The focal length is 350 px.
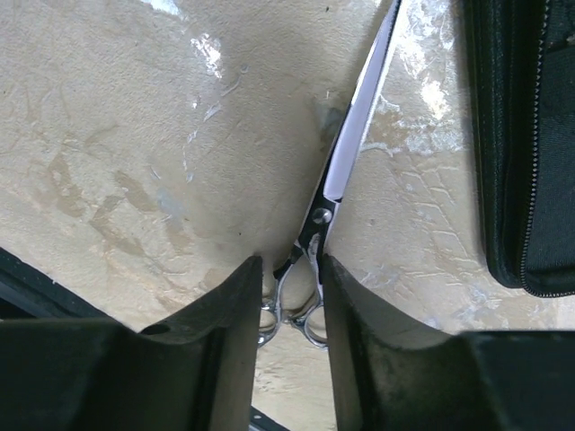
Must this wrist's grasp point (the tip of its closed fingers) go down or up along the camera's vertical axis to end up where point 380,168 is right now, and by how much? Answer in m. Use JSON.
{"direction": "up", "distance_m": 0.037}

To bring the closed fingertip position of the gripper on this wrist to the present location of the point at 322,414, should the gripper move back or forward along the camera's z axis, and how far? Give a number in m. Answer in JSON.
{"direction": "forward", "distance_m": 0.075}

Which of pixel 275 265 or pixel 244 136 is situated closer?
pixel 244 136

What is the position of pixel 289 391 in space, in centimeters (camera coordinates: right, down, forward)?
(-0.3, 10.2, 21.0)

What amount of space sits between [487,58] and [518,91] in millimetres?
12

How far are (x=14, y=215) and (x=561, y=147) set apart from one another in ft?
0.643

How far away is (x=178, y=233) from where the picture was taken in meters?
0.142

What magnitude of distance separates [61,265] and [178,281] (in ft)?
0.166

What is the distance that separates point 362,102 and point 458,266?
86mm

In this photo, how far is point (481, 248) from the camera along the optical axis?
0.146 meters

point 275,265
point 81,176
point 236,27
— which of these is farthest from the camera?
point 275,265

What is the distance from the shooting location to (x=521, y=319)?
17.2cm

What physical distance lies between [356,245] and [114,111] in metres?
0.100

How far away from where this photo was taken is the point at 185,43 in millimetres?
102

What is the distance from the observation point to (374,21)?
0.324ft

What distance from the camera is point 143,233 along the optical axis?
142 millimetres

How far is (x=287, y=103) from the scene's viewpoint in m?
0.112

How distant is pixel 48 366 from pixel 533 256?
0.504 ft

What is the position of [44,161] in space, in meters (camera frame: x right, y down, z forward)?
(-0.089, -0.021, 0.124)

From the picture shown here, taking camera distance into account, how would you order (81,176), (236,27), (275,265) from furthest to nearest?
(275,265)
(81,176)
(236,27)

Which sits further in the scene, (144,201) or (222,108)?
(144,201)

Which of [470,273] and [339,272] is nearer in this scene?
[339,272]

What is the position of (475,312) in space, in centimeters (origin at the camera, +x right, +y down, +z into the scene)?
(8.7, 4.4, 16.9)

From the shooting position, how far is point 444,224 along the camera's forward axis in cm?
13.9

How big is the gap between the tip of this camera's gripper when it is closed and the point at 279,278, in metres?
0.010

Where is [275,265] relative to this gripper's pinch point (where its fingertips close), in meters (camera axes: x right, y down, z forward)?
(-0.007, 0.001, 0.002)

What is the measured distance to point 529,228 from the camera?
11.1 centimetres
